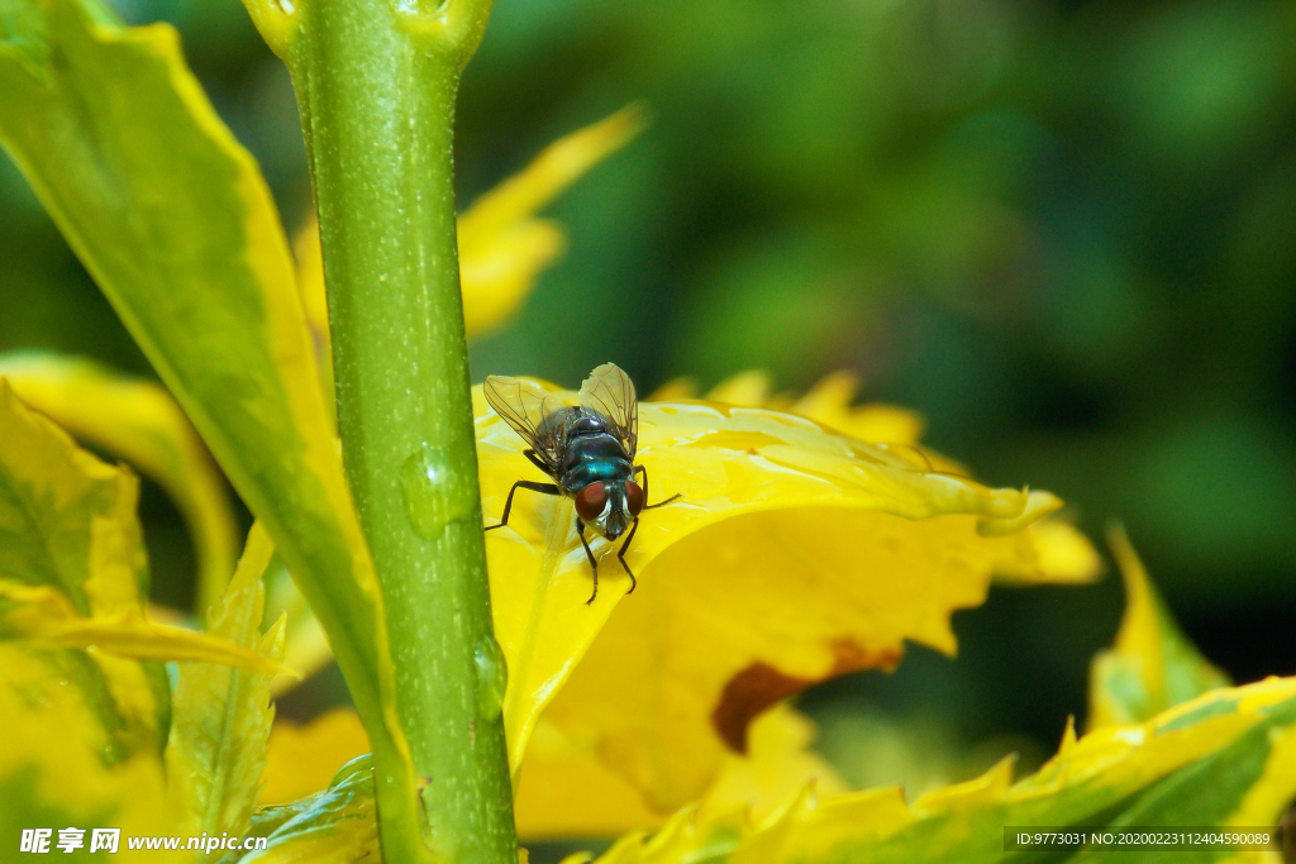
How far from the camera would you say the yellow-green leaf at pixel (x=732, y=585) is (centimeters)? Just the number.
7
